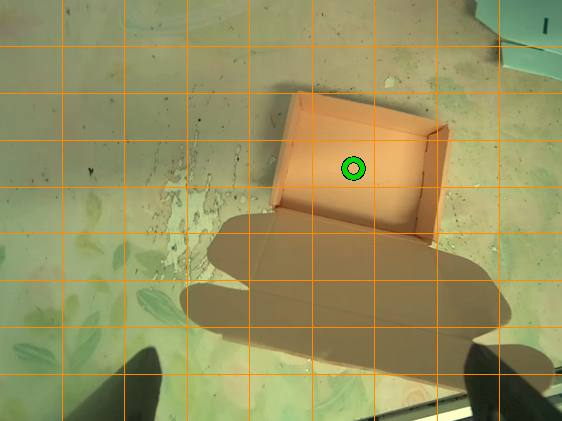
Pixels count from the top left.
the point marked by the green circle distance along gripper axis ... 0.237m
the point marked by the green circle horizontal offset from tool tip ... 0.049m right
